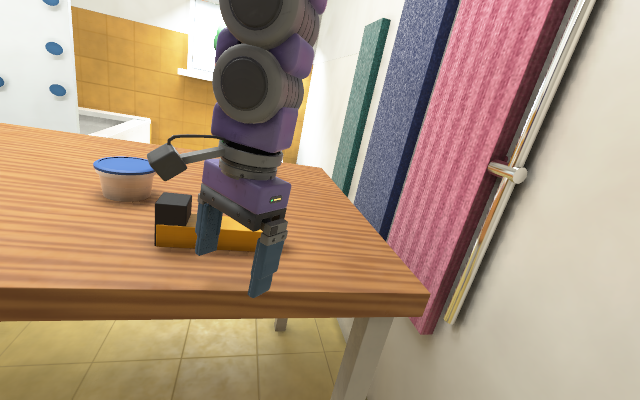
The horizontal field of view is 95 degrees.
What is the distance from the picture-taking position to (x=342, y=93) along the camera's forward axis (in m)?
1.91

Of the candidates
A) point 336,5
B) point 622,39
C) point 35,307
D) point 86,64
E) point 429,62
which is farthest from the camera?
point 86,64

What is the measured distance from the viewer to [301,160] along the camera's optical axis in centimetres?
292.5

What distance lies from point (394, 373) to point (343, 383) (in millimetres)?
508

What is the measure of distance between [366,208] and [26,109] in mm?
1606

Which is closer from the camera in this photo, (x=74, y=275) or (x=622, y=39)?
(x=74, y=275)

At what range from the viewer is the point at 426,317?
81.2 centimetres

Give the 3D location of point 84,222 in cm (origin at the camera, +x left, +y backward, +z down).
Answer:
(39.3, -48.7, 3.8)

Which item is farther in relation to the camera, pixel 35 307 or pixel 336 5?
pixel 336 5

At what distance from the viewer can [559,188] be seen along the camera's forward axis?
21.73 inches

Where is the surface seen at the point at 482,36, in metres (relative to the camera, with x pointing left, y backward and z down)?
(-0.402, -0.722, -0.404)

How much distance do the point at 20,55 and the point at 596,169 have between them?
2005 mm

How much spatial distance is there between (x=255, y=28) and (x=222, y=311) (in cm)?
35.3

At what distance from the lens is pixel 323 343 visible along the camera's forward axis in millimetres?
1376

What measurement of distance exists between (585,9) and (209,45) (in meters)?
2.72

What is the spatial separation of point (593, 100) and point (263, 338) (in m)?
1.37

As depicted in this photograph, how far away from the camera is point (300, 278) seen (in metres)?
0.46

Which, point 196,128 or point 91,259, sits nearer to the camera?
point 91,259

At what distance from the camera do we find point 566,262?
0.53 m

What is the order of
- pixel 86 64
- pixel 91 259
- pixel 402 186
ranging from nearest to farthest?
1. pixel 91 259
2. pixel 402 186
3. pixel 86 64

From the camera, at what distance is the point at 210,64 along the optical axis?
263.1 cm

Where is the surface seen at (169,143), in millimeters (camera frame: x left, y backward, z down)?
(134, -261, -50)

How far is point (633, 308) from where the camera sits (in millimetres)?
435
